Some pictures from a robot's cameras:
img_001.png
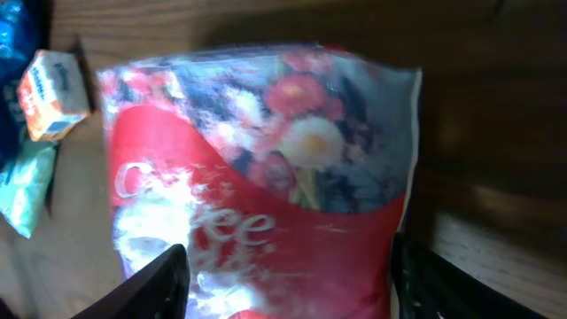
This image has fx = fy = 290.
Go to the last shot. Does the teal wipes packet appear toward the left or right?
Left
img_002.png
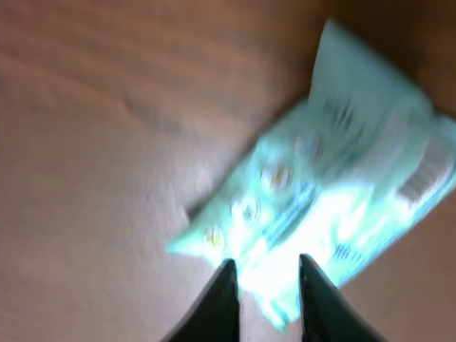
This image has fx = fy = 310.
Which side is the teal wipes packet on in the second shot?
Right
